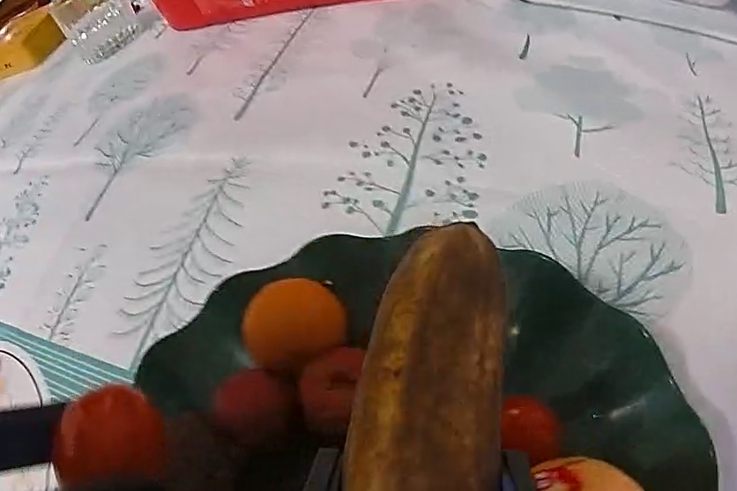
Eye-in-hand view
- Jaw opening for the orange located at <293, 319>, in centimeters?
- 4.0cm
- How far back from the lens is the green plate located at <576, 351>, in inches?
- 7.6in
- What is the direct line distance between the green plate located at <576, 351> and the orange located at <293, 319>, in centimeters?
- 10.5cm
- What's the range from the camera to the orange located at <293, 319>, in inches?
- 7.7in
